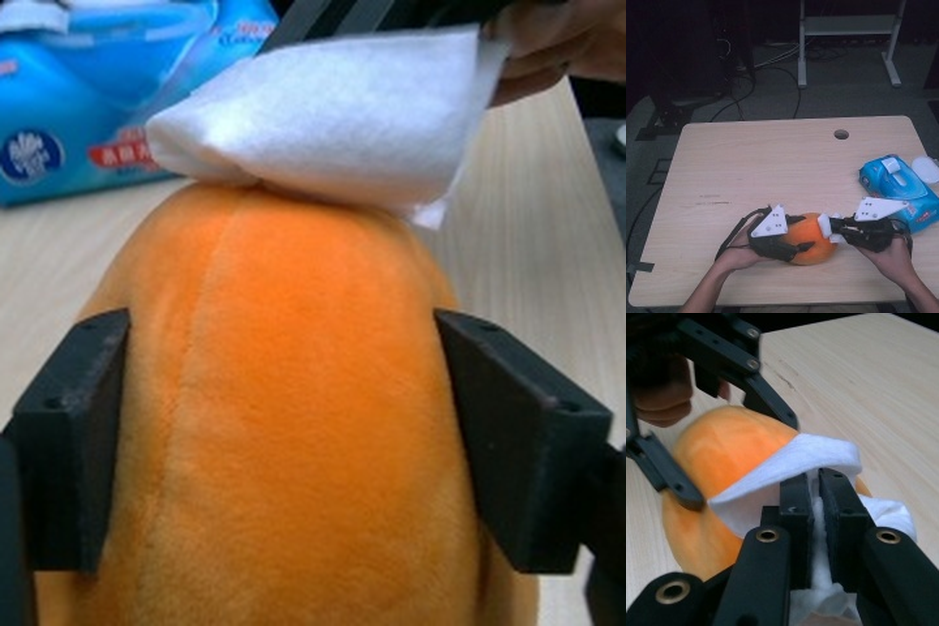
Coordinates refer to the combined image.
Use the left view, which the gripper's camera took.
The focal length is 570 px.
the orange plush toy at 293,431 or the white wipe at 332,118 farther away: white wipe
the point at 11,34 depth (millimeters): 281
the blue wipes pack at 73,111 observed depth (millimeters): 279
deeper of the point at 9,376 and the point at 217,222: point at 9,376
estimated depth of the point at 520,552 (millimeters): 78
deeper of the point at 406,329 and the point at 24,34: point at 24,34
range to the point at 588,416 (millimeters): 73
